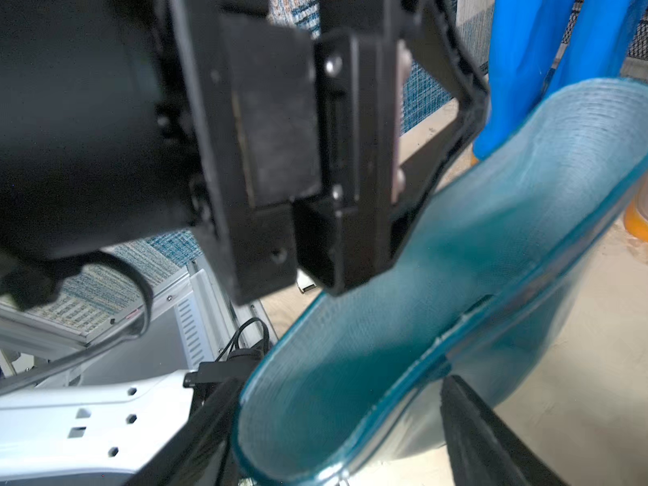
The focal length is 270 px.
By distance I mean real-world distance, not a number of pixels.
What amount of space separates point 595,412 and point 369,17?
1.222 ft

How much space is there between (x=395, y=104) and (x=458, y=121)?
43mm

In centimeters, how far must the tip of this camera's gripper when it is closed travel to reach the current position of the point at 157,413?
17.6

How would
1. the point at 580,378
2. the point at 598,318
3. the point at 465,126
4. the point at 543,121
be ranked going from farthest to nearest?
the point at 598,318 → the point at 580,378 → the point at 543,121 → the point at 465,126

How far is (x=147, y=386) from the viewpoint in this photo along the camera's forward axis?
8.42 inches

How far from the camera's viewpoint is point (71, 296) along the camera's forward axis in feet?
1.496

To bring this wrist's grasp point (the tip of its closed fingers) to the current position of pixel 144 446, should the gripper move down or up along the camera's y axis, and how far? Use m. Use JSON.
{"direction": "down", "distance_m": 0.074}

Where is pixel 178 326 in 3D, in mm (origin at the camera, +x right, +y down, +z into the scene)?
(-231, 125, 457)

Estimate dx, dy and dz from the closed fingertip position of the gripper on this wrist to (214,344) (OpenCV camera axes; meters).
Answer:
(-0.167, 0.090, 0.323)

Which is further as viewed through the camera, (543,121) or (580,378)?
(580,378)

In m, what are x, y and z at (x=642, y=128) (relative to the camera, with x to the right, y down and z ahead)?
(0.123, -0.041, 0.096)

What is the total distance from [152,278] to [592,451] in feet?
2.038

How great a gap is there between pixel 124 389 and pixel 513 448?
0.808ft

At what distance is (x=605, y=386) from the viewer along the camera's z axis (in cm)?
25.3

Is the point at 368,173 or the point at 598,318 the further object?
the point at 598,318

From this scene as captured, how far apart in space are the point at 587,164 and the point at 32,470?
0.340m

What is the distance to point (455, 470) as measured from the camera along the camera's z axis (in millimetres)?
88

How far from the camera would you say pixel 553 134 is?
118 mm

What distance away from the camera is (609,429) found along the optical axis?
23.7cm

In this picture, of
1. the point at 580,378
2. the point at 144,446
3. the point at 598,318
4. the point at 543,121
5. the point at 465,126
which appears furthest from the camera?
the point at 598,318

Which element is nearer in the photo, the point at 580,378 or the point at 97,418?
the point at 97,418

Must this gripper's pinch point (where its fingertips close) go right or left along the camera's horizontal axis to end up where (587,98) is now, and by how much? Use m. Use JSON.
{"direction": "right", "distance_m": 0.106}

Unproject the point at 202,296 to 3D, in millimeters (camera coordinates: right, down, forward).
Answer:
(-200, 83, 474)

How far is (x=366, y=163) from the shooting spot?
6.7 cm

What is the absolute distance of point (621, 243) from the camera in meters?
0.314

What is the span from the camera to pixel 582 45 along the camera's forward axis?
248mm

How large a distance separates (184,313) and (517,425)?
0.472 meters
